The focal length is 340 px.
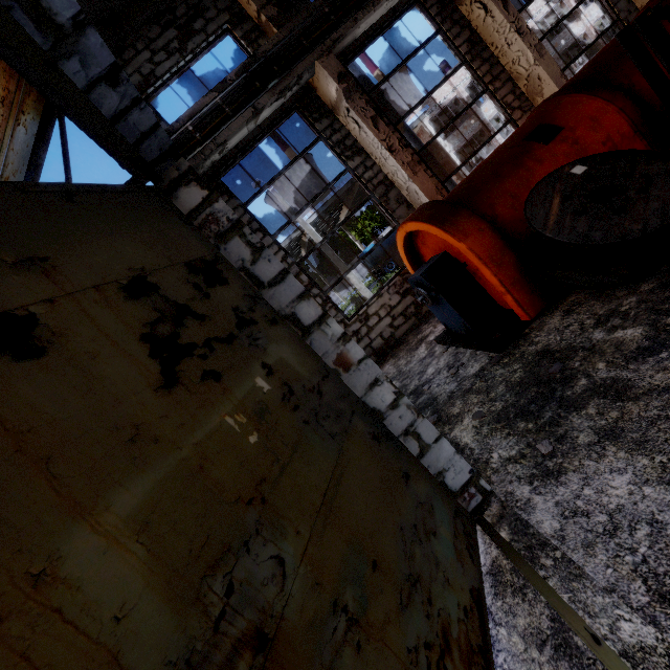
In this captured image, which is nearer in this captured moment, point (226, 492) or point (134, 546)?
point (134, 546)

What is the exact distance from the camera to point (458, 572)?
2.36m

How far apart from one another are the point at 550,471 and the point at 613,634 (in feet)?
3.92

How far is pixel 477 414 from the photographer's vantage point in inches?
161

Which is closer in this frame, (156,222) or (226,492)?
(226,492)

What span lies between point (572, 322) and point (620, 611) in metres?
3.25

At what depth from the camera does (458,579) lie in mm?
2311

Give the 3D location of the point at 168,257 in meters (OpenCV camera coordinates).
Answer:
(-1.08, -0.51, 2.18)

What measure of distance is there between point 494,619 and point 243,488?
7.04ft

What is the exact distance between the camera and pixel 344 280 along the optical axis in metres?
53.7

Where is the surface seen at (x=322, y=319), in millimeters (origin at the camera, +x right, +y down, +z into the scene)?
(-99, -125, 2758)

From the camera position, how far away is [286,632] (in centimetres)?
134

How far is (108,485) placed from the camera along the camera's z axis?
3.99ft

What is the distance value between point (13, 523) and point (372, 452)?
1.96 m

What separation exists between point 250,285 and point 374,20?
9512mm

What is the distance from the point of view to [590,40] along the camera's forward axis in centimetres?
3066

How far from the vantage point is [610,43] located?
5832mm

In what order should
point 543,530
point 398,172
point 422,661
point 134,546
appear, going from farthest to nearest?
point 398,172 > point 543,530 > point 422,661 > point 134,546

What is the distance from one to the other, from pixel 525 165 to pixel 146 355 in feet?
18.9

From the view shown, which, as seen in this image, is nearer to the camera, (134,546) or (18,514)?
(18,514)

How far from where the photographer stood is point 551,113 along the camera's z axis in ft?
17.7

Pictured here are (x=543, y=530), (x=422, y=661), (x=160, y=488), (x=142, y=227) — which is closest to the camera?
(x=160, y=488)

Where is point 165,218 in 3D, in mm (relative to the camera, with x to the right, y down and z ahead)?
(-1214, -838, 2406)
